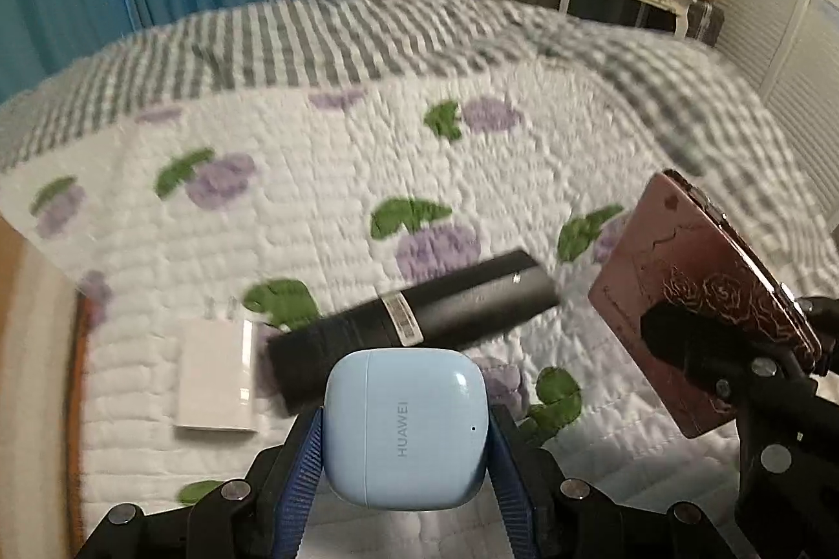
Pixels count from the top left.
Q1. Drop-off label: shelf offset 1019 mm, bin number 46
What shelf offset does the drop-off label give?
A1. The shelf offset is 1019 mm.

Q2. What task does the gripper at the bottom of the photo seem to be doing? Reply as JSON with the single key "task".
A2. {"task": "holding a small rounded case above a bed"}

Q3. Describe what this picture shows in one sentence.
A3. A black gripper holds a small rounded case over a flower-patterned quilt, with a plug, a long dark object and a flat rose-decorated item nearby.

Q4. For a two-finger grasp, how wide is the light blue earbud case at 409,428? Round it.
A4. Probably around 0.05 m.

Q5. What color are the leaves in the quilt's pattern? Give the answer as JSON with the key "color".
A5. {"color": "green"}

